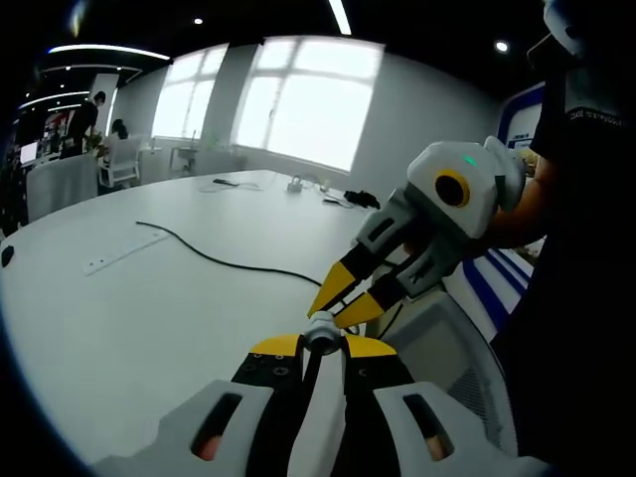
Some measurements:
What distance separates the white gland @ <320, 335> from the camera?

About 10.9 cm from the camera.

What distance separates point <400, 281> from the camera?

About 14.9 cm from the camera.

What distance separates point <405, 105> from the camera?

About 186.8 cm from the camera.

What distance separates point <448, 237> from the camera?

About 15.3 cm from the camera.

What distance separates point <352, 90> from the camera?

About 200.8 cm from the camera.

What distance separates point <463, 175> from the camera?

About 10.9 cm from the camera.

